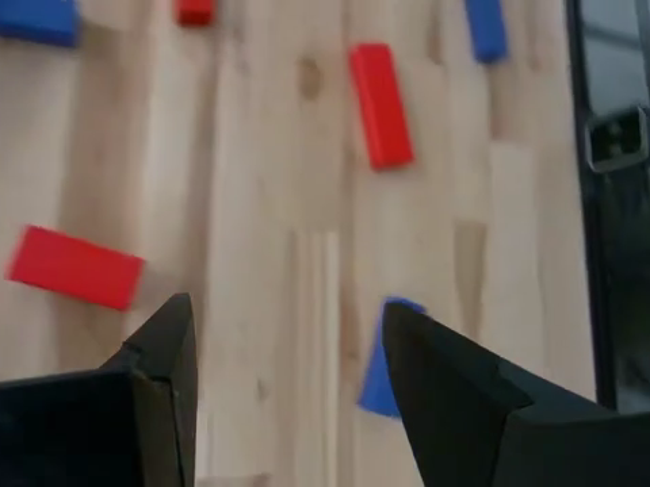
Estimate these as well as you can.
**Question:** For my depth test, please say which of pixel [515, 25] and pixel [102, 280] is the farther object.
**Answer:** pixel [515, 25]

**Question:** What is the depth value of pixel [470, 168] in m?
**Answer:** 0.359m

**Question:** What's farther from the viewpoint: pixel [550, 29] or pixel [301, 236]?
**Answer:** pixel [550, 29]

